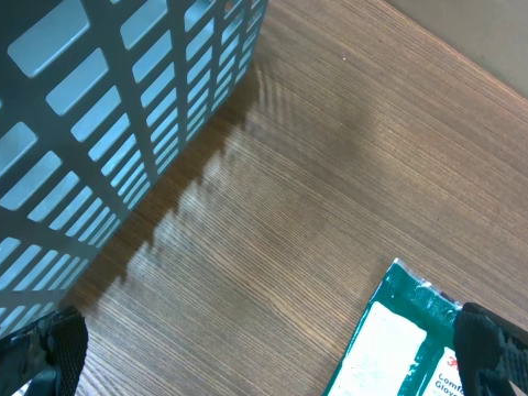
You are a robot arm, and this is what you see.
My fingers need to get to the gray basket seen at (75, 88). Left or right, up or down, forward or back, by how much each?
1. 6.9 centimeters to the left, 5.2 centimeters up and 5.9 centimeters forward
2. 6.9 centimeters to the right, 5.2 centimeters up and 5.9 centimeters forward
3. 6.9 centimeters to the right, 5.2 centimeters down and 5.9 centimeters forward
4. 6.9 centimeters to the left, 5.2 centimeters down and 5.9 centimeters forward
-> 1
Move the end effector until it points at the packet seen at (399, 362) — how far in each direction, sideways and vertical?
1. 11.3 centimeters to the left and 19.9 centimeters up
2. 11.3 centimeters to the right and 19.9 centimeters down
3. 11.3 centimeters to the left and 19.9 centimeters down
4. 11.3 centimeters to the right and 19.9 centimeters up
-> 2
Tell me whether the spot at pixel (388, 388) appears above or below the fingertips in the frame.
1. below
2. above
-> 1
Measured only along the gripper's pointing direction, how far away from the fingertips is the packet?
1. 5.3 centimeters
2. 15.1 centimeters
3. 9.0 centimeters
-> 2
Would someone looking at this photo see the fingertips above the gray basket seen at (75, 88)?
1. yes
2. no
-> 2
